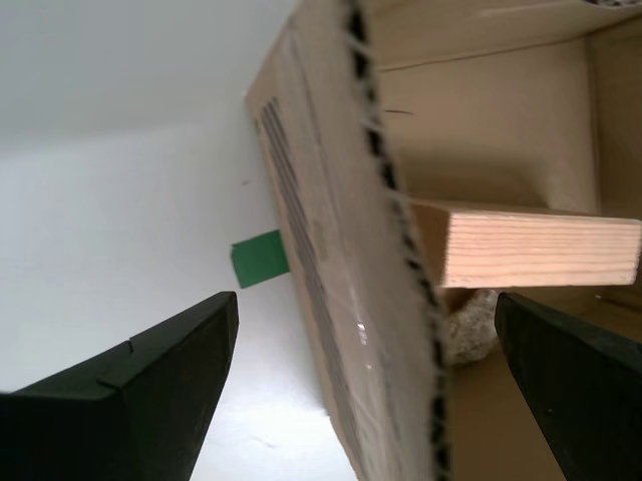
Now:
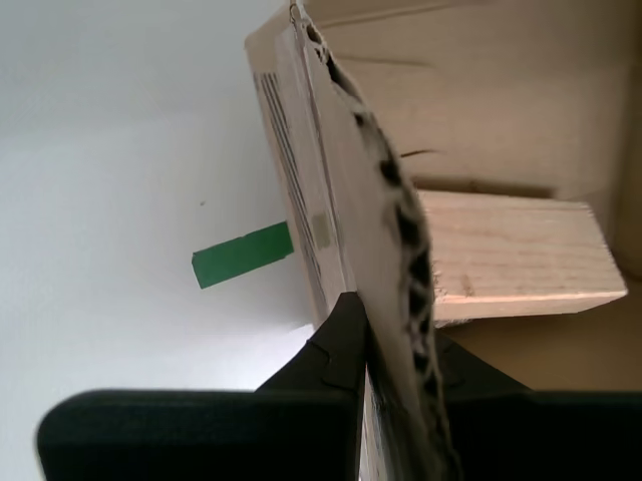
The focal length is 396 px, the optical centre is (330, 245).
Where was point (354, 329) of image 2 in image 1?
on the gripper
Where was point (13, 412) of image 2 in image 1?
hidden
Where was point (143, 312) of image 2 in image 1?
hidden
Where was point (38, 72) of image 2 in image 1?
[40, 34]
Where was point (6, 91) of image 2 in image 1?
[0, 58]
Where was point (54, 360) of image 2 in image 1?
hidden
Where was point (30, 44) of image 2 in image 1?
out of view
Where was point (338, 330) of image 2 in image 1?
on the gripper
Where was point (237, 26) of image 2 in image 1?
out of view
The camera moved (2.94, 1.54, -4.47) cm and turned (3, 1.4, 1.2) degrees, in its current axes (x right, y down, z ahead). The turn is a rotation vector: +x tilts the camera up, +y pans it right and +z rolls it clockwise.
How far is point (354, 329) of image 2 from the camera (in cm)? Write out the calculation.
Same point in image 1: it moves with the camera, so can't triangulate
Depth by eye ≈ 8.0 cm
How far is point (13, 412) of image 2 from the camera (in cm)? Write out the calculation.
Same point in image 1: hidden, so can't triangulate
Depth by eye ≈ 23.2 cm
